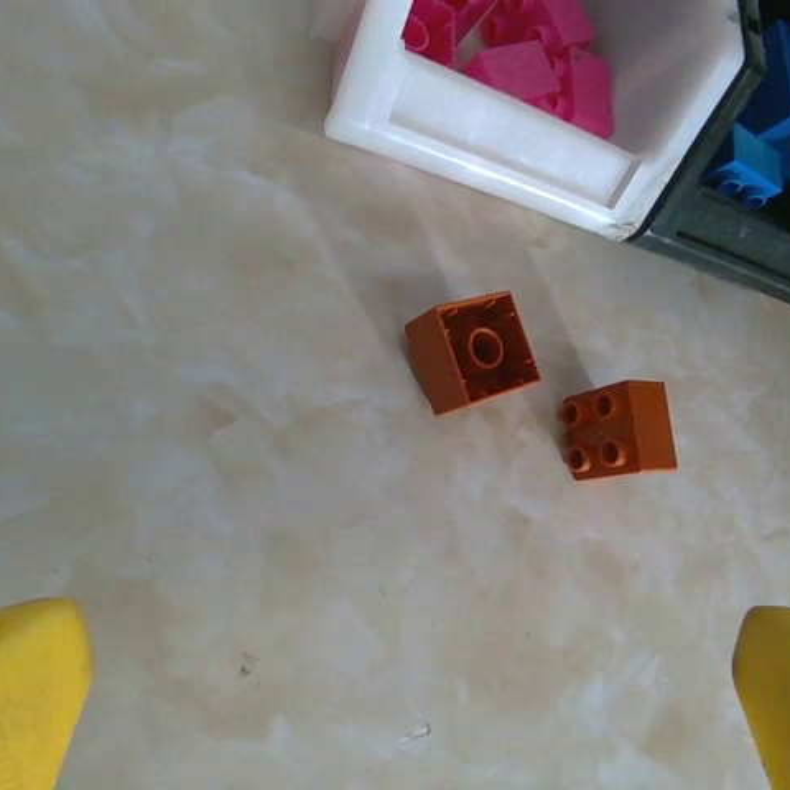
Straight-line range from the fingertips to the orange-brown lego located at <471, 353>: 12 centimetres.
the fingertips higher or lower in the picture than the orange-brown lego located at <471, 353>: Lower.
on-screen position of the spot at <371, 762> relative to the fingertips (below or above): Below.
